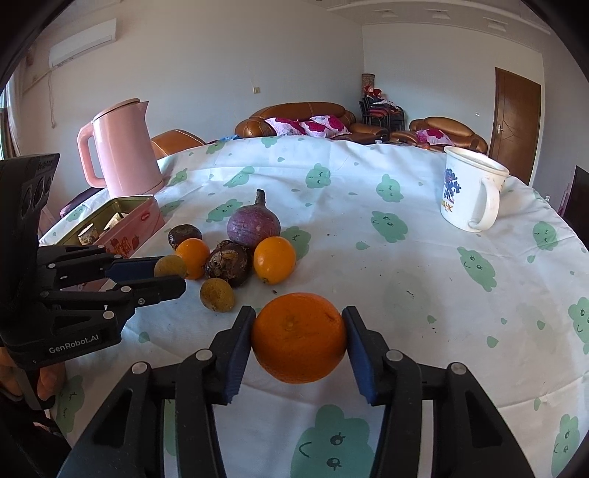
For this image, is the pink kettle at (120, 149) less than 20 cm away from the camera? (Y/N)
Answer:
N
I want to know how far the surface at (137, 353) is from the camera. (in centimeters) A rough figure will do. Tell me briefly.
Answer:
Approximately 13 cm.
From where this photo was taken, how far away is the white mug at (471, 191), in centimeters? A rough figure will do. Tell me briefly.
Answer:
Looks like 21 cm.
how far the white mug at (471, 191) from the pink kettle at (120, 149)
(in centimeters) A rough figure will do. Tell me briefly.
Answer:
It's about 60 cm.
The surface at (144, 276) is how far from the surface at (307, 175), in centimeters? A rough figure will do. Tell me briefly.
Answer:
Estimated: 31 cm.
